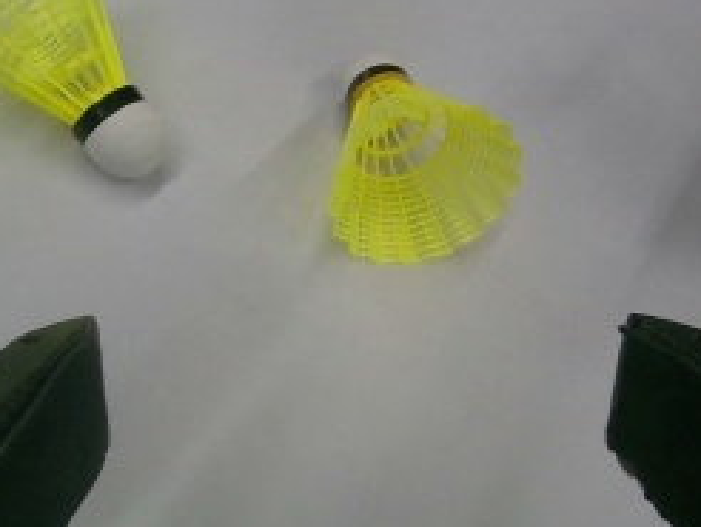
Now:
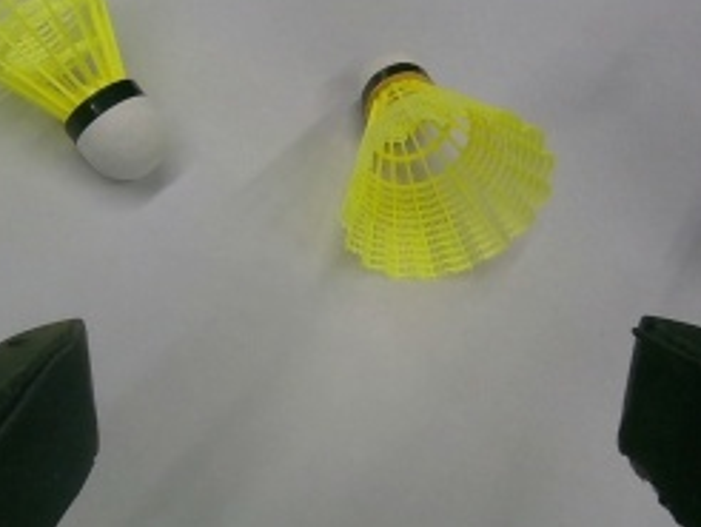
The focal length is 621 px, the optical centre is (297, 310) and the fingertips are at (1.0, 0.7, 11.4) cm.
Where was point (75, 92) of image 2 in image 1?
[81, 98]
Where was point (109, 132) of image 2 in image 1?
[114, 135]
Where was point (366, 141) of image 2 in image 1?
[351, 137]
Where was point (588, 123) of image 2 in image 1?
[561, 116]
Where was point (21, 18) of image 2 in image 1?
[30, 31]
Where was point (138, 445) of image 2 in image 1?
[149, 443]
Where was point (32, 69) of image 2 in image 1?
[41, 78]
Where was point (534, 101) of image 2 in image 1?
[509, 96]
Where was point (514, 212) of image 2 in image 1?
[488, 200]
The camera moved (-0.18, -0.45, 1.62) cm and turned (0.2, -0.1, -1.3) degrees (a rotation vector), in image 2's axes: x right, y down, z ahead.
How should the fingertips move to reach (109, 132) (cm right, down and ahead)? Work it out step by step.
Same point in image 1: (114, 135)
Lens distortion: small
With the camera's turn undone = (114, 135) rotated by (-0.2, 0.1, 1.3) degrees = (119, 133)
Parallax in x = 119 - 109 = 10 px
Pixels from centre = 119 - 297 = -178 px
Depth = (focal length * move right - pixels from centre * move ahead) / parallax = (621 * (-0.18) - (-178) * 1.62) / 10 = (-111.78 - (-288.36)) / 10 = 176.58 / 10 = 17.7 cm
Right of the camera = (x - centre x) * depth / focal length = (109 - 297) * 17.7 / 621 = -5.4 cm
Down from the camera = (y - centre y) * depth / focal length = (132 - 310) * 17.7 / 621 = -5.1 cm
From the fingertips = (right, down, depth) - fingertips = (-5.4, -5.1, 17.7) - (1.0, 0.7, 11.4) = (-6.4, -5.8, 6.3) cm
Would the fingertips close on that exact spot? no
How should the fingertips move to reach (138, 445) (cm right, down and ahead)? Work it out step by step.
Same point in image 1: (149, 443)
Lens distortion: small
With the camera's turn undone = (149, 443) rotated by (-0.2, 0.1, 1.3) degrees = (147, 442)
Parallax in x = 147 - 138 = 9 px, too small to triangulate
Depth by eye: about 16.6 cm
Right of the camera = (x - centre x) * depth / focal length = (138 - 297) * 16.6 / 621 = -4.3 cm
Down from the camera = (y - centre y) * depth / focal length = (445 - 310) * 16.6 / 621 = 3.6 cm
From the fingertips = (right, down, depth) - fingertips = (-4.3, 3.6, 16.6) - (1.0, 0.7, 11.4) = (-5.3, 2.9, 5.2) cm
Would the fingertips close on that exact spot? no
